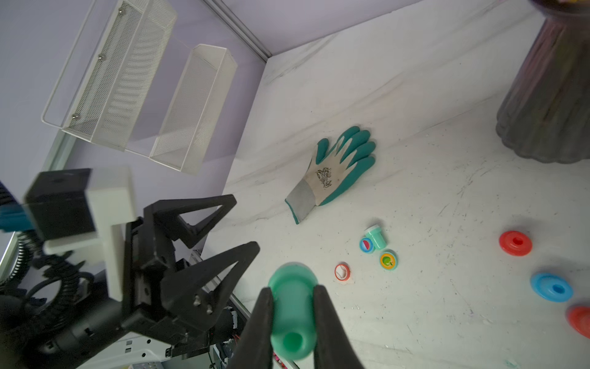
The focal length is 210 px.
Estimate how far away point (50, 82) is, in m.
0.443
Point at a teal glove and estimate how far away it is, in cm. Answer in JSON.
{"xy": [336, 167], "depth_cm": 42.3}
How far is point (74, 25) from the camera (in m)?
0.452
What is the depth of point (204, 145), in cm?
56.0
